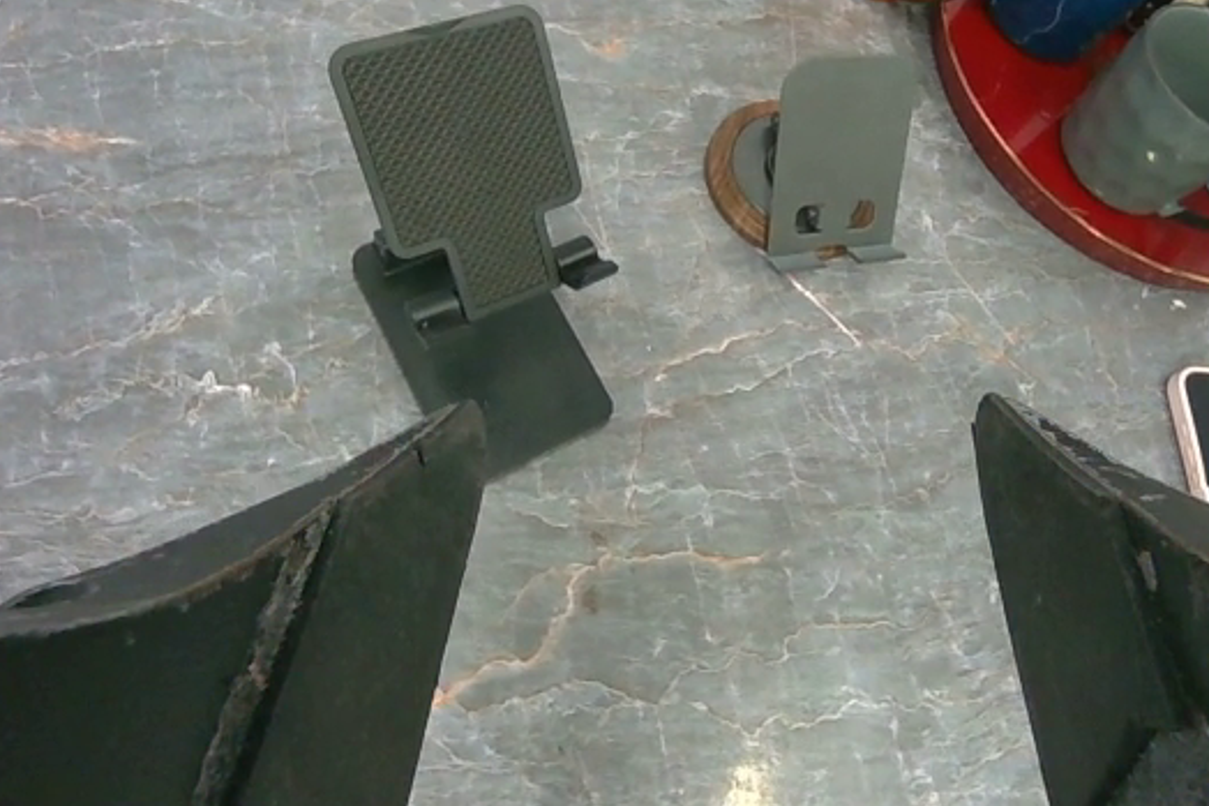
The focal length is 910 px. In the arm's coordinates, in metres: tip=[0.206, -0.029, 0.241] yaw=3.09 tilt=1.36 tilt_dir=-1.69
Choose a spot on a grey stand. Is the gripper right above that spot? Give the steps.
Grey stand: pixel (822, 169)
Spot straight below the gripper: (558, 616)
Gap right in the image ≈ 0.098 m
Gap up in the image ≈ 0.192 m
Image right, in the arm's axes = (cos(yaw), sin(yaw)) = (cos(3.09), sin(3.09)) = (-0.999, 0.052)
Image up, in the arm's axes = (-sin(yaw), cos(yaw)) = (-0.052, -0.999)
Move = gap right · image right + gap up · image up = 0.098 · (-0.999, 0.052) + 0.192 · (-0.052, -0.999) = (-0.108, -0.187) m
Target = tip + move = (0.206, -0.029) + (-0.108, -0.187) = (0.098, -0.216) m
Distance to move = √((-0.108)² + (-0.187)²) = 0.216 m
Lined up (within 0.02 m)? 0.216 ≥ 0.02, so no
